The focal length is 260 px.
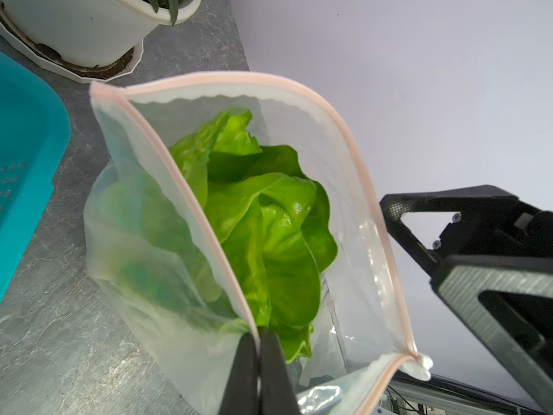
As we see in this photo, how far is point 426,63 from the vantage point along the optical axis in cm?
48.9

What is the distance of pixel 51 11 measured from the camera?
20.8cm

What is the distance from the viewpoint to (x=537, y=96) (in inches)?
17.65

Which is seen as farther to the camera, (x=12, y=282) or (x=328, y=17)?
(x=328, y=17)

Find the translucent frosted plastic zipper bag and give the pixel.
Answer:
(356,180)

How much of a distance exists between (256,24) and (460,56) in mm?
396

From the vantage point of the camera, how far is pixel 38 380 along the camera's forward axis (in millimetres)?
224

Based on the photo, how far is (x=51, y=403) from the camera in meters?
0.230

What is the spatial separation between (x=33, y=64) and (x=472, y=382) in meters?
0.944

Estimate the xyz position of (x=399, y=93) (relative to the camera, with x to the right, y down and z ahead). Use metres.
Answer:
(0.230, -0.202, 0.519)

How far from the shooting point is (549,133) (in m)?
0.458

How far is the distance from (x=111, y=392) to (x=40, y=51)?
0.346m

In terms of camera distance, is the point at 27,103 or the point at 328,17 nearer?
the point at 27,103

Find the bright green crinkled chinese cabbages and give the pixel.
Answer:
(279, 236)

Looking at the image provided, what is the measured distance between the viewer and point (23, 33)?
0.233 m

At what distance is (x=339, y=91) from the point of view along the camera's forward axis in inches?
21.84

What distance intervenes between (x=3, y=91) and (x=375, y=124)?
21.73 inches

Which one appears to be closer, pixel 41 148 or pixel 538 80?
pixel 41 148

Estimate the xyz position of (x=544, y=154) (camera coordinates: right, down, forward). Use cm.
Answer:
(43.0, -8.1, 46.8)
